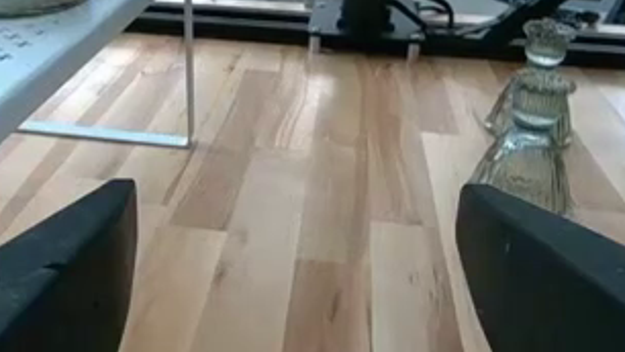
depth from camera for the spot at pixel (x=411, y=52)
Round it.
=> It's roughly 73 centimetres from the lens.
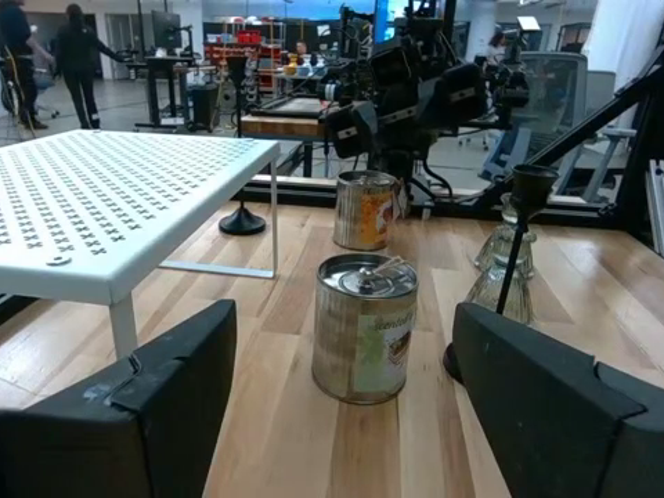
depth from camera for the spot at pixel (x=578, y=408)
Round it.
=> It's roughly 7 centimetres from the lens.
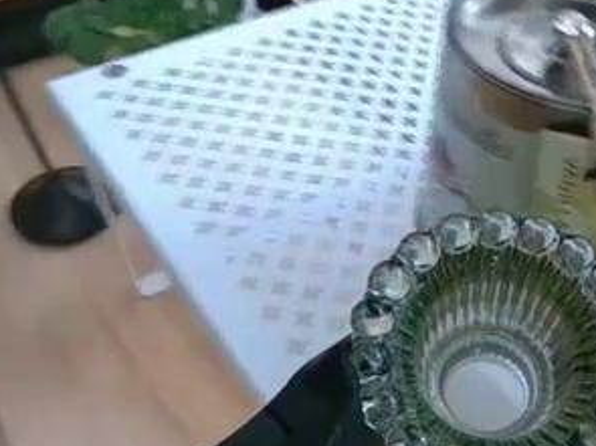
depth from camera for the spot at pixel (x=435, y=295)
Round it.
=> It's roughly 9 centimetres from the lens.
